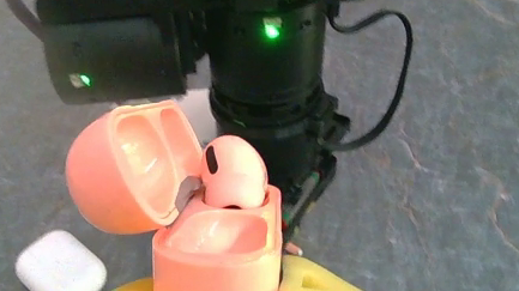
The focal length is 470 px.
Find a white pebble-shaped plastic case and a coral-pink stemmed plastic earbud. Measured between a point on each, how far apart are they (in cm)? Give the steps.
White pebble-shaped plastic case: pixel (62, 270), depth ≈ 31.1 cm
Coral-pink stemmed plastic earbud: pixel (233, 173), depth ≈ 10.3 cm
Offset in the image plane ≈ 13.4 cm
Depth offset = 31.1 - 10.3 = 20.8 cm
Total distance = √(offset in the image plane² + depth offset²) = √(13.4² + 20.8²) = 24.7 cm
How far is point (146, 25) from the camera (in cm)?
19.9
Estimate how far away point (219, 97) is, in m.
0.237
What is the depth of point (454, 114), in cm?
43.7
